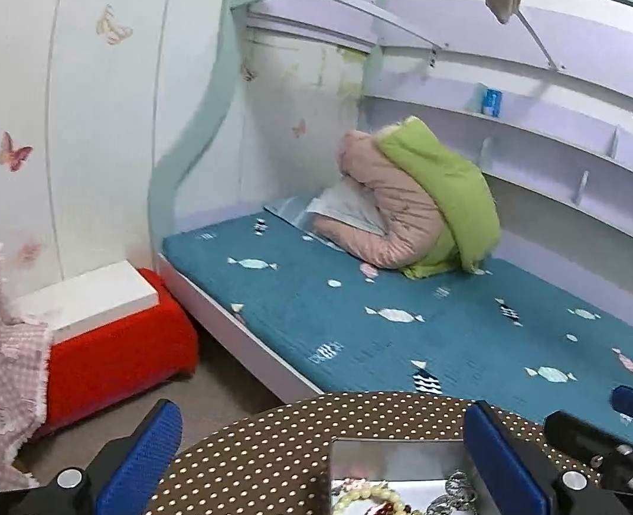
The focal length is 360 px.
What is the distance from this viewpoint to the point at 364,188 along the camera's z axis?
1376 mm

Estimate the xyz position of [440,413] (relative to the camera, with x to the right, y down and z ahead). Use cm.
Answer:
(13.7, 16.9, 35.6)

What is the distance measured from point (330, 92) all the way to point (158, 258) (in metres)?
1.120

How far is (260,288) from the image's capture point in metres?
1.091

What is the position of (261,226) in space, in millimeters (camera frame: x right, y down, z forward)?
(-229, -134, 1518)

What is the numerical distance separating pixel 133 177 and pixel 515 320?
1.423 meters

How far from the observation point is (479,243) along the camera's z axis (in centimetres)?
125.5

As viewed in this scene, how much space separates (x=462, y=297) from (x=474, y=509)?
1017 millimetres

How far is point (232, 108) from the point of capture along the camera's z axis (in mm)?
1355

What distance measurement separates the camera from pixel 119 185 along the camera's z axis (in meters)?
1.147

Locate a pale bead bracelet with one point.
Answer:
[372,492]

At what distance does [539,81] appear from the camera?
123.4cm

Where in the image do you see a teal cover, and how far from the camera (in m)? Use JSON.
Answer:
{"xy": [381, 324], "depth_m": 0.992}

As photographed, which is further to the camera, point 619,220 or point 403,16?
point 403,16

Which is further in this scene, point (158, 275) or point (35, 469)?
point (158, 275)

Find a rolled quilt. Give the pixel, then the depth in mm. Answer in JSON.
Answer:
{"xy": [415, 205], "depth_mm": 1208}

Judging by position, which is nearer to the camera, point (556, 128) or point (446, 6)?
point (556, 128)

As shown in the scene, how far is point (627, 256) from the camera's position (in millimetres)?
1090

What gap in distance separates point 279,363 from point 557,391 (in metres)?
0.756

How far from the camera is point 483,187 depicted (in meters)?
1.287
